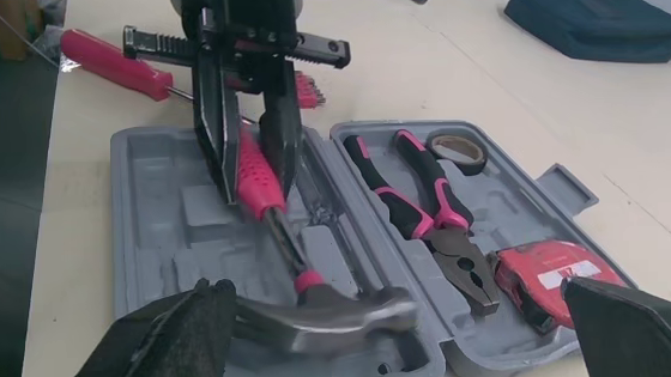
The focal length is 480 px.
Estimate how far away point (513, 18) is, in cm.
68.2
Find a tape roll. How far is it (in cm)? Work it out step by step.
Location: (459, 150)
Opposite edges: (432, 136), (483, 166)
Size in the image = sqrt((483 - 432)^2 + (166 - 136)^2) = 59 px
True size: about 4.3 cm
Depth = focal length * true size / size in the image = 480 * 4.3 / 59 = 35.0 cm
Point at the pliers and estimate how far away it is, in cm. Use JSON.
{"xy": [443, 230], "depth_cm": 25.5}
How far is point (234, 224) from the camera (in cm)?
23.0
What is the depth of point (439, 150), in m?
0.33
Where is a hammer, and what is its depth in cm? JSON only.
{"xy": [328, 323], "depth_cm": 17.4}
